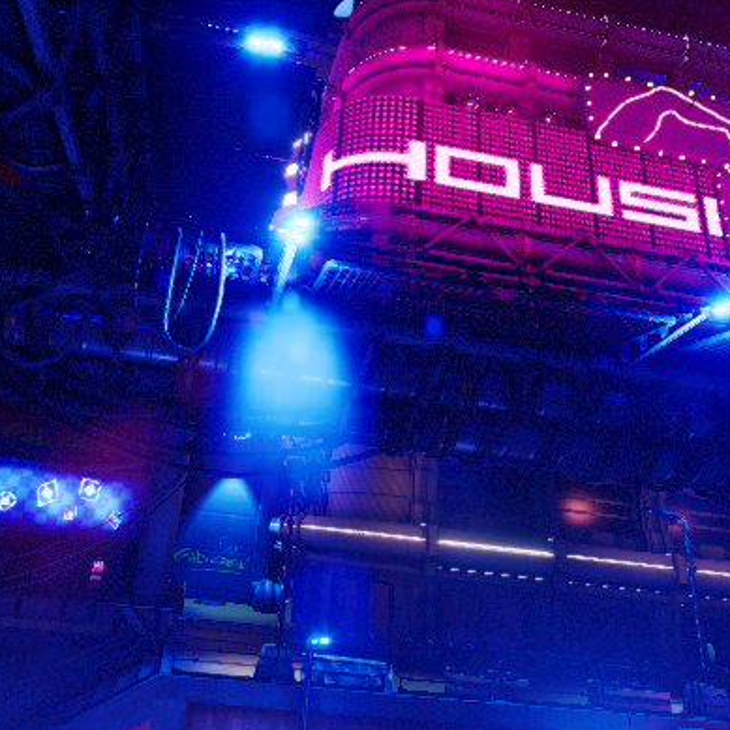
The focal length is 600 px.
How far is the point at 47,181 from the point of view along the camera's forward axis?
10740 mm

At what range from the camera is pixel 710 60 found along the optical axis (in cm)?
3328

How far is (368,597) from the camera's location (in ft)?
81.5

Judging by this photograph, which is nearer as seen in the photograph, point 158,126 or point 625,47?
point 158,126

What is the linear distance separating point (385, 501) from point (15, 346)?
53.6ft

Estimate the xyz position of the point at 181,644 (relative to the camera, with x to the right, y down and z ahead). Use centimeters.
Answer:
(-641, 933, 2124)

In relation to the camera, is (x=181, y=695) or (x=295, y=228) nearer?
(x=295, y=228)

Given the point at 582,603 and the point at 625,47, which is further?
the point at 625,47

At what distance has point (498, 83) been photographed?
1207 inches

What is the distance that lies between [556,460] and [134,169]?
13396 mm

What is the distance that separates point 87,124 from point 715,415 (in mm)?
15044

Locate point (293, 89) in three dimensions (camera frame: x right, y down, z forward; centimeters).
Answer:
(-190, -730, 1485)

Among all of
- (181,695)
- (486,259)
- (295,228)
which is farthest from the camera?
(486,259)

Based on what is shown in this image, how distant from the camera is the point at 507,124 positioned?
2873cm

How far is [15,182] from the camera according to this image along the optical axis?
30.2m

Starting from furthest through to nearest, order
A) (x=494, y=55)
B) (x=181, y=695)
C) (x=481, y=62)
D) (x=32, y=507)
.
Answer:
(x=494, y=55)
(x=481, y=62)
(x=32, y=507)
(x=181, y=695)

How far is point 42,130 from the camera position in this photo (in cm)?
928

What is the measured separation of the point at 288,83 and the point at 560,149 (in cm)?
1869

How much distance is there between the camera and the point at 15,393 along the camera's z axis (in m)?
11.7

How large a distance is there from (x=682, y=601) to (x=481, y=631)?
26.0ft

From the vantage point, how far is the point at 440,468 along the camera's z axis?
25.9 meters

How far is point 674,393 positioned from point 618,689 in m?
9.53

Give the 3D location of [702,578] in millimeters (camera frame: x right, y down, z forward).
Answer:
(12807, 7968, 26560)
